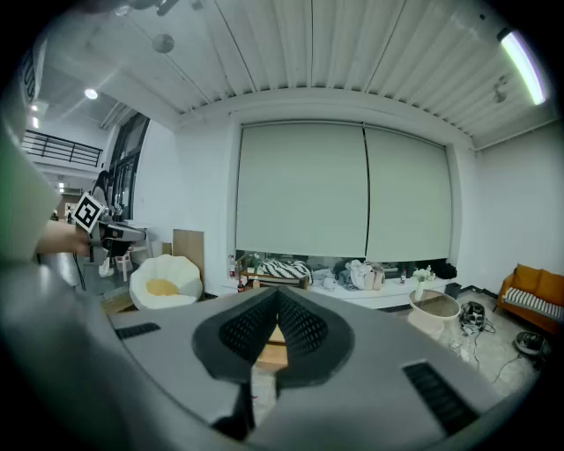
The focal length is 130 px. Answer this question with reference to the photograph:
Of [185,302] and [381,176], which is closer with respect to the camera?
[185,302]

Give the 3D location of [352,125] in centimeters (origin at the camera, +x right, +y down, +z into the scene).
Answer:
(100.2, -135.7, 146.1)

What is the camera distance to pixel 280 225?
1670mm

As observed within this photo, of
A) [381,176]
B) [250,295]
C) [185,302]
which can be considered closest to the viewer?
[250,295]

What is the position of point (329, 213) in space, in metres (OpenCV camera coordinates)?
(0.609, -0.125, 1.574)

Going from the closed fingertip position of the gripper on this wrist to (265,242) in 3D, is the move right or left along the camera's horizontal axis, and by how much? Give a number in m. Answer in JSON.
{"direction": "left", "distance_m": 0.171}

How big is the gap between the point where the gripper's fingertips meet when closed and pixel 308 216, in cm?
155.7

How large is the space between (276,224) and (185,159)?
5.540ft

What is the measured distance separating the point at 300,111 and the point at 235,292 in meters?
2.542

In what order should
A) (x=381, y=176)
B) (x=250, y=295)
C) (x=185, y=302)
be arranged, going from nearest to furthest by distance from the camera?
(x=250, y=295), (x=185, y=302), (x=381, y=176)

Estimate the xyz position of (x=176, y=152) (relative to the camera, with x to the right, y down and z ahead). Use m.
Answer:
(-1.657, -1.148, 1.690)

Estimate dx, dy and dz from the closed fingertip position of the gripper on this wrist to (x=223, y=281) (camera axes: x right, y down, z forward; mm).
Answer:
(-741, 719, 1522)

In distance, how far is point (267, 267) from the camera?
1.243m

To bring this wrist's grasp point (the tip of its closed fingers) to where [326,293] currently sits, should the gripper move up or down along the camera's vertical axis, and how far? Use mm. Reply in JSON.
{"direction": "down", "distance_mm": 764}

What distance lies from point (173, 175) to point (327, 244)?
97.89 inches

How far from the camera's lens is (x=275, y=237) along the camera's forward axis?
1.687 meters

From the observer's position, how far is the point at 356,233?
153.2cm

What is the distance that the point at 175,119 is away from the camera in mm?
1506

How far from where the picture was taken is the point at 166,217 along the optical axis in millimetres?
1759

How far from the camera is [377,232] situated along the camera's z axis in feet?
4.871

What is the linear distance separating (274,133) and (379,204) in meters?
1.687

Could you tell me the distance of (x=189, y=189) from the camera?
166.4cm

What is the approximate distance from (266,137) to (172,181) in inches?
62.86

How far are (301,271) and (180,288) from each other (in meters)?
1.512

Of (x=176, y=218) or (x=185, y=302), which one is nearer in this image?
(x=185, y=302)

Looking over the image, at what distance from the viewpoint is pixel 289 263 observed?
4.435 ft

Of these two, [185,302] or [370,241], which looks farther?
[370,241]
